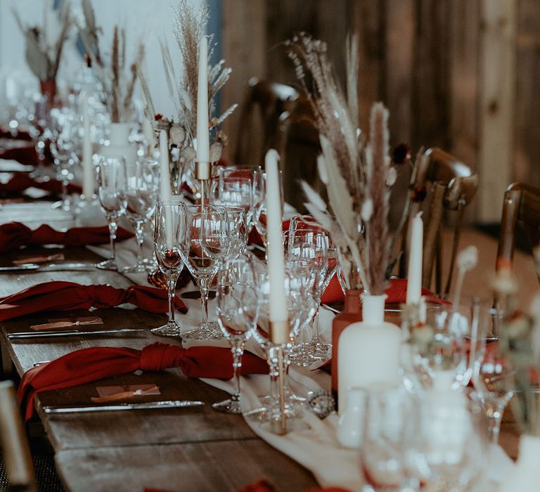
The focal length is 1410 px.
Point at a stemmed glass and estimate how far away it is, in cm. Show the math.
Pixel: (296, 323)
Opposite edges: (271, 429), (294, 260)
Size in the image = √((294 - 271)² + (429 - 260)²) = 171 px
Real size ≈ 21.9 cm
Depth = focal length · real size / size in the image = 1410 · 21.9 / 171 = 180.6 cm
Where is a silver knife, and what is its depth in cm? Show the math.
Pixel: (124, 407)
Opposite edges: (43, 410), (203, 403)
Size in the image = √((203 - 43)² + (410 - 403)²) = 160 px
Real size ≈ 20.6 cm
Depth = focal length · real size / size in the image = 1410 · 20.6 / 160 = 181.5 cm
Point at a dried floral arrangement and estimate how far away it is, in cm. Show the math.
Pixel: (349, 166)
Opposite edges: (321, 41), (376, 294)
Size in the image = √((376 - 321)² + (294 - 41)²) = 259 px
Real size ≈ 31.6 cm
Depth = focal length · real size / size in the image = 1410 · 31.6 / 259 = 172.0 cm
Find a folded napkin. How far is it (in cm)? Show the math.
Pixel: (131, 363)
Opposite edges: (21, 380), (264, 359)
Size in the image = √((264 - 21)² + (380 - 359)²) = 244 px
Real size ≈ 33.2 cm
Depth = focal length · real size / size in the image = 1410 · 33.2 / 244 = 191.9 cm
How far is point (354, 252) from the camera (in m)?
1.726
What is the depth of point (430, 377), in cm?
165.2
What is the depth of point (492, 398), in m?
1.659
